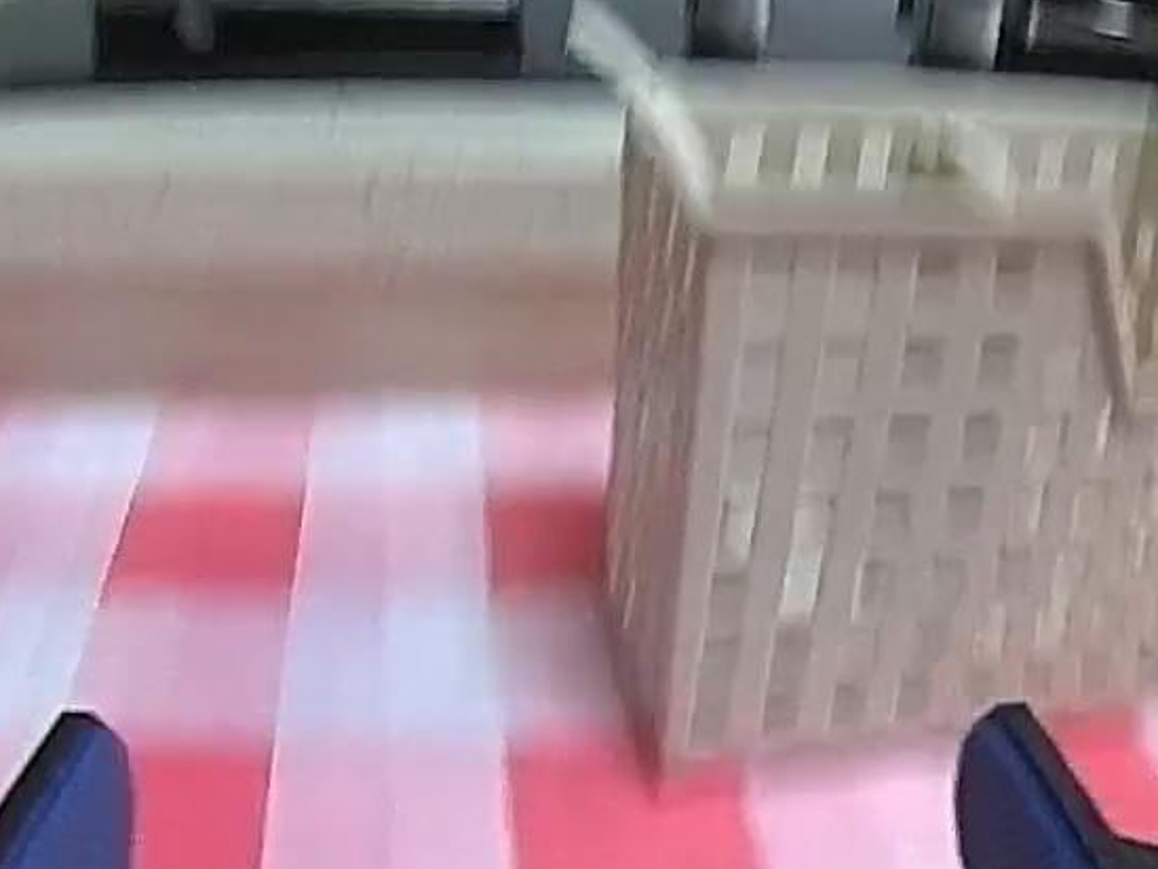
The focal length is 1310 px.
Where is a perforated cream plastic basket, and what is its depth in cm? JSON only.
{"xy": [931, 431], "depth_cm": 25.9}
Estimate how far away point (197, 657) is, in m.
0.337
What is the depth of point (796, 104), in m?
0.304
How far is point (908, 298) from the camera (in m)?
0.242
